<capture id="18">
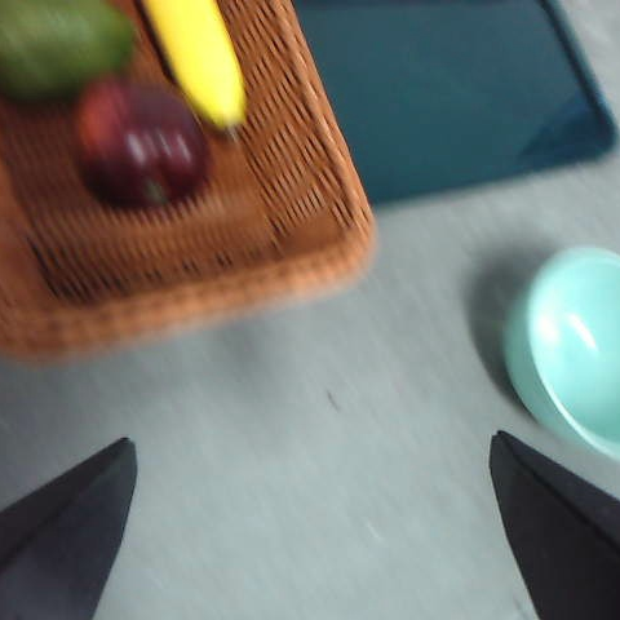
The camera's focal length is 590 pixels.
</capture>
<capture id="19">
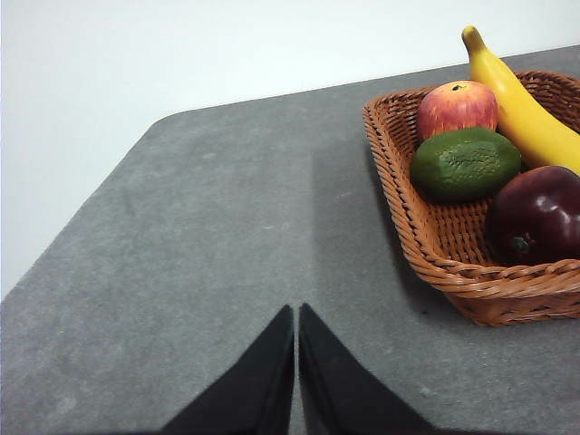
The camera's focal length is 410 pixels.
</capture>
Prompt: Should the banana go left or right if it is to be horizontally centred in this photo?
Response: left

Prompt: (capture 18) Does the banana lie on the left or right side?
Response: left

